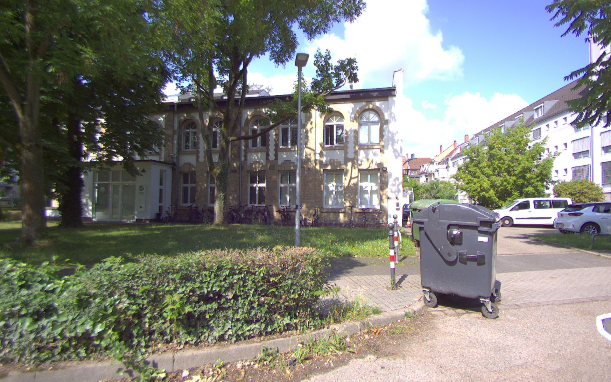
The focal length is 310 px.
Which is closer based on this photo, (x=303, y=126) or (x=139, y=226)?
(x=139, y=226)

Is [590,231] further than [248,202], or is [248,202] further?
[248,202]

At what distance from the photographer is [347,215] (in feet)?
62.5

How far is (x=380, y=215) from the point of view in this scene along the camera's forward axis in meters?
16.9

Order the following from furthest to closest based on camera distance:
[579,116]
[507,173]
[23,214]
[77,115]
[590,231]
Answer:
1. [507,173]
2. [23,214]
3. [77,115]
4. [590,231]
5. [579,116]

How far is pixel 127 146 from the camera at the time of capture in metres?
13.8

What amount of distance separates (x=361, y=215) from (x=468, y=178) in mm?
19019

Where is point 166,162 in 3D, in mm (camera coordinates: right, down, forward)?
(-9275, -1935, 20551)

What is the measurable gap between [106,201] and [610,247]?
2667cm

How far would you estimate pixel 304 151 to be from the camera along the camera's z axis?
777 inches

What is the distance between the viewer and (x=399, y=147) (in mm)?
18360

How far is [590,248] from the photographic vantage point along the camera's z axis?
9.22 meters

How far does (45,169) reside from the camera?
803cm

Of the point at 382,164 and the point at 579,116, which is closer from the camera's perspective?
the point at 579,116

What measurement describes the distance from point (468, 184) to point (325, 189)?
64.8 feet

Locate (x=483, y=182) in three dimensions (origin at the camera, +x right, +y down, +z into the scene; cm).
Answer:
(1577, -91, 2805)

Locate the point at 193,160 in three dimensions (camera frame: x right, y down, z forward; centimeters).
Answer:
(-786, -218, 2147)

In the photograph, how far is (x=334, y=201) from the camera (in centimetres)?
2002

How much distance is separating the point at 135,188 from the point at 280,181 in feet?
35.7

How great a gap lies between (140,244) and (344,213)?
42.0 feet

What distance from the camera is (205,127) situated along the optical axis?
21395 millimetres

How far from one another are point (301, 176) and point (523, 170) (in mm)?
20100

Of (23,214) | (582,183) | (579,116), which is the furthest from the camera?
(582,183)
